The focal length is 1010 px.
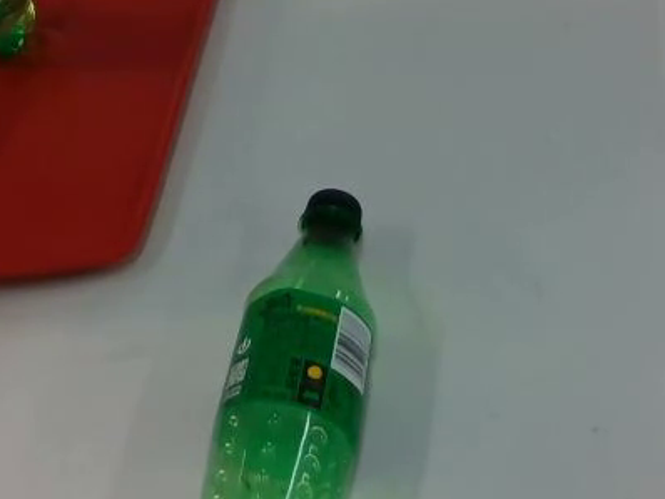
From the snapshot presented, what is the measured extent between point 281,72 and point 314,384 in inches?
11.55

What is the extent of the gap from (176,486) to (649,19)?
1.409ft

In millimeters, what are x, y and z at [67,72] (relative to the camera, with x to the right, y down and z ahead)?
(-167, -111, 656)

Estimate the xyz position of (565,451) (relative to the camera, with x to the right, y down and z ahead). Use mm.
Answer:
(103, 89, 445)

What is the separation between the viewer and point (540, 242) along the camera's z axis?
53.3 cm

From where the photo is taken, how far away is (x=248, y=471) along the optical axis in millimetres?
391

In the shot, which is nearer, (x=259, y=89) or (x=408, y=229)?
(x=408, y=229)

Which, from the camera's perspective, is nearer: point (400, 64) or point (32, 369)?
point (32, 369)

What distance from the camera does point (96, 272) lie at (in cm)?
53.8

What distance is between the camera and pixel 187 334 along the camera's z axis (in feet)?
1.66

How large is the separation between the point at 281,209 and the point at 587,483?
0.741ft

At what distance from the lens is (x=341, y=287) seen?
45.1cm

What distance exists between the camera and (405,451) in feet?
1.48

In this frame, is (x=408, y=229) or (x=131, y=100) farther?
(x=131, y=100)

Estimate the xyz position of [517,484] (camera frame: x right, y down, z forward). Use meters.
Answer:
(0.080, 0.102, 0.435)

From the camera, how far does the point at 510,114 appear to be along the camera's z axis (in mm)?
607

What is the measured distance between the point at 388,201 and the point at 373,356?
10.9 centimetres

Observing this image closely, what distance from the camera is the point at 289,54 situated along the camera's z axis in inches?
26.04

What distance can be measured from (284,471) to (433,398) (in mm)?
105

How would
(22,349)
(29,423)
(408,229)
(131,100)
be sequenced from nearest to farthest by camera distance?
1. (29,423)
2. (22,349)
3. (408,229)
4. (131,100)

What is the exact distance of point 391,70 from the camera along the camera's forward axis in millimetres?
643

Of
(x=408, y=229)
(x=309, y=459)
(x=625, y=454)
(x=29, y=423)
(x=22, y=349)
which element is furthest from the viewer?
(x=408, y=229)

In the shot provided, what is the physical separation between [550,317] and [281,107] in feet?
0.73
